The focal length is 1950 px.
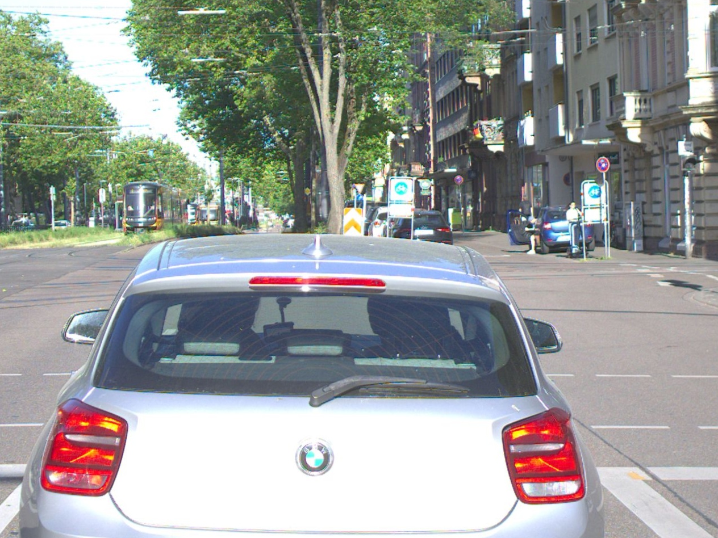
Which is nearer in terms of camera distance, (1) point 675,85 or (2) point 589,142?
(1) point 675,85

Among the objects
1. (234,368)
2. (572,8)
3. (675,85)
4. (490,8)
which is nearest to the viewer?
(234,368)

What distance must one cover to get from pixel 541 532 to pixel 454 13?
199 feet

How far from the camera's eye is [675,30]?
57.4 meters

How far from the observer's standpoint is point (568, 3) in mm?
79043

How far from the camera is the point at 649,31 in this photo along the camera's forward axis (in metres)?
61.2

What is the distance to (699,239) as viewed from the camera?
178 feet

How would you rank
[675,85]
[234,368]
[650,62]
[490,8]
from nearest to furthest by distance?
1. [234,368]
2. [675,85]
3. [650,62]
4. [490,8]

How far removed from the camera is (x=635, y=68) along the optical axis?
63893 mm

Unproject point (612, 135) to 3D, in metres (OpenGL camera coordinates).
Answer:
(8.25, 4.31, -63.51)

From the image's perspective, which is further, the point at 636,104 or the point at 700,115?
the point at 636,104

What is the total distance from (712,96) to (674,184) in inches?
317

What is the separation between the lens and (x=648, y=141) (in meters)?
60.4

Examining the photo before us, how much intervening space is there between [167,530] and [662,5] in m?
54.6

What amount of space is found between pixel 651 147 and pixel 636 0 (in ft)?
19.8

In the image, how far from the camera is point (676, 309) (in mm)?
28491

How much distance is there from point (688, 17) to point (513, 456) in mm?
50807

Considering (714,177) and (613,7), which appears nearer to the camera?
(714,177)

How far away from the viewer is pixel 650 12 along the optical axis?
60071 millimetres

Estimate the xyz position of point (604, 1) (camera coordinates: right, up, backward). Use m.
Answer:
(8.90, 9.63, -70.64)

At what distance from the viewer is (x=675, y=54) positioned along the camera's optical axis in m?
57.4

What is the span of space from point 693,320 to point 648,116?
33.3 m

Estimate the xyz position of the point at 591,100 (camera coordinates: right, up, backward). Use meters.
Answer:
(8.87, 6.39, -74.23)
